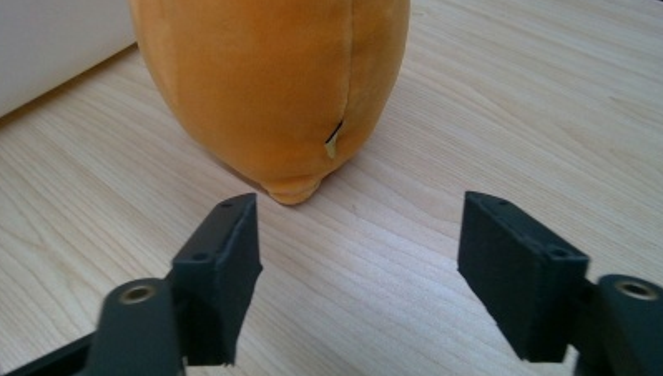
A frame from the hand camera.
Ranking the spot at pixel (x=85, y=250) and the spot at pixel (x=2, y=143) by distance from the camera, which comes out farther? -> The spot at pixel (x=2, y=143), it's more distant.
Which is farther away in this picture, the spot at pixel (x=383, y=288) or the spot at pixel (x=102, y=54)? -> Looks like the spot at pixel (x=102, y=54).
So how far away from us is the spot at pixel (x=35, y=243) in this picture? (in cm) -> It's roughly 16.2 cm from the lens.
